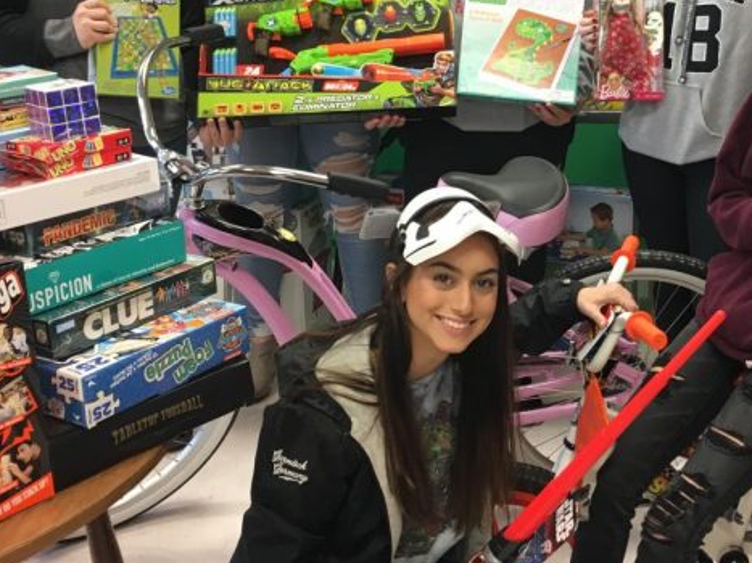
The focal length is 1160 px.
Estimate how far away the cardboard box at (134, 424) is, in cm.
143.8
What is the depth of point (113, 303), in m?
1.457
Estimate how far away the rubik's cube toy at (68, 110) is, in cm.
148.9
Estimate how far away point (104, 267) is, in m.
1.448
